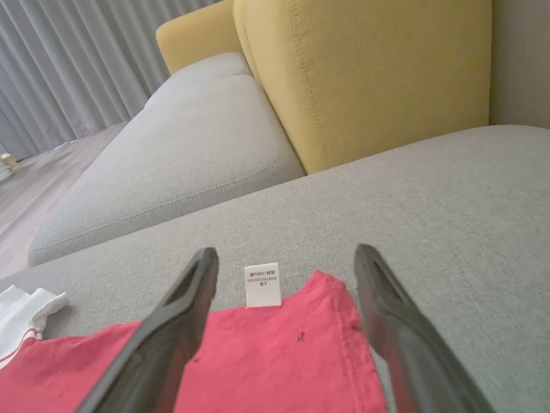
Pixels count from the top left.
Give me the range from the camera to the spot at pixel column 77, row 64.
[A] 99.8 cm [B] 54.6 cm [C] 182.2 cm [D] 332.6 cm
D
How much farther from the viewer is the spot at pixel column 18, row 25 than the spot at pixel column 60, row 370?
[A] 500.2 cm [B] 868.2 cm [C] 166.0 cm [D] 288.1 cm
D
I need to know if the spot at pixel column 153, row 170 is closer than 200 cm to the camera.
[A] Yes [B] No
A
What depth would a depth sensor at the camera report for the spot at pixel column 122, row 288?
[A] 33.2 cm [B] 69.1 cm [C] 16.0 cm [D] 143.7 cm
A
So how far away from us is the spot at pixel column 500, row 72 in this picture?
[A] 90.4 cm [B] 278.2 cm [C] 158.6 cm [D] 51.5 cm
D
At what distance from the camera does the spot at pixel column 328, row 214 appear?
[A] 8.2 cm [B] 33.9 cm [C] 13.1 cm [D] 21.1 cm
B
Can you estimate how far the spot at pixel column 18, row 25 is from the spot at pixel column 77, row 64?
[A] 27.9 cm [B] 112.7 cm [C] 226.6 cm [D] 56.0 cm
D
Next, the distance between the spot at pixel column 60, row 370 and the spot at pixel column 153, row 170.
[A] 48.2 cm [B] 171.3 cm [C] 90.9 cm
A
